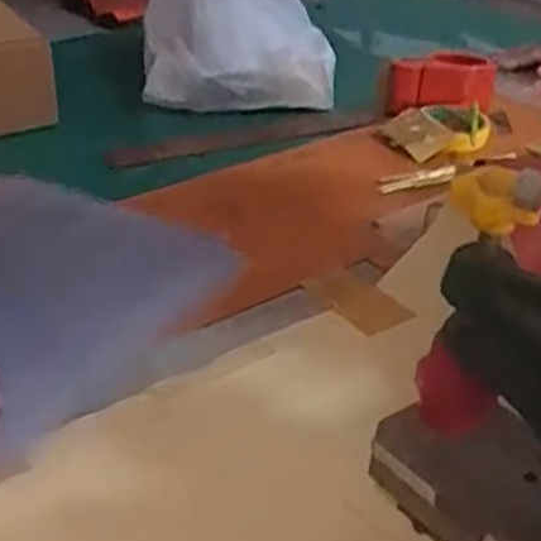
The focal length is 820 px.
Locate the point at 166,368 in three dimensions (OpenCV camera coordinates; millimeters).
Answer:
(-80, 75, 626)

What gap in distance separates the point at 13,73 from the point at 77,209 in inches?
8.67

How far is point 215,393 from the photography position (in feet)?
1.861

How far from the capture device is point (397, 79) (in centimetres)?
102.1

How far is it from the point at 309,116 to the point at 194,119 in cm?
14.6

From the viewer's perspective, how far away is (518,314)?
0.354 m

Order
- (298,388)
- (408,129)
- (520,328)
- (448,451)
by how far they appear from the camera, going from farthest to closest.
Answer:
1. (408,129)
2. (298,388)
3. (448,451)
4. (520,328)

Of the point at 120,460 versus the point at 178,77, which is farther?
the point at 178,77

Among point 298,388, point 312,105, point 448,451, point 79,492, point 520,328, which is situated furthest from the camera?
point 312,105

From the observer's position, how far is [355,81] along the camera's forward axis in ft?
4.409

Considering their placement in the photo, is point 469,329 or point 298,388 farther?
point 298,388

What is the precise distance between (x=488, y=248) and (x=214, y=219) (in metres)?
0.574

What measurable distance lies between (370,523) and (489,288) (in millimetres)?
190

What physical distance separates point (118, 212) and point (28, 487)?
15.64 inches

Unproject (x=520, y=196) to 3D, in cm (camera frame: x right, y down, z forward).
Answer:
(9.6, -2.8, 31.6)

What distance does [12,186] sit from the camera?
0.810m

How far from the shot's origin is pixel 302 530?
18.38 inches

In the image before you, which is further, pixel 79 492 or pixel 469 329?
pixel 79 492

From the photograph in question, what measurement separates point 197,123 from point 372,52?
1.322 feet

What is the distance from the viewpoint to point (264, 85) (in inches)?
41.11

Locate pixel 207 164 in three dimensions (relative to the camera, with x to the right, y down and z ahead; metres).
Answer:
(-0.072, -0.121, 0.959)

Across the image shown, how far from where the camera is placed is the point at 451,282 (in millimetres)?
370

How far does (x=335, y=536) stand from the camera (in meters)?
0.468
